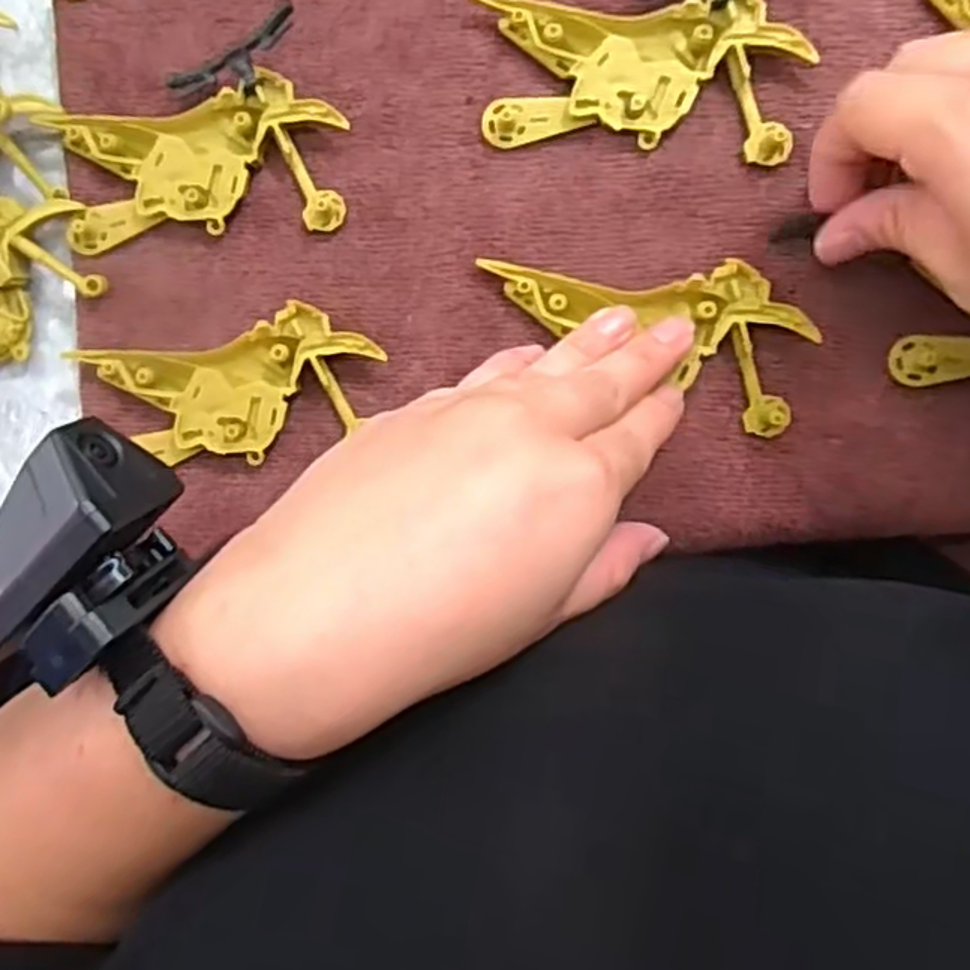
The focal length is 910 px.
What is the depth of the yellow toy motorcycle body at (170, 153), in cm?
31.6
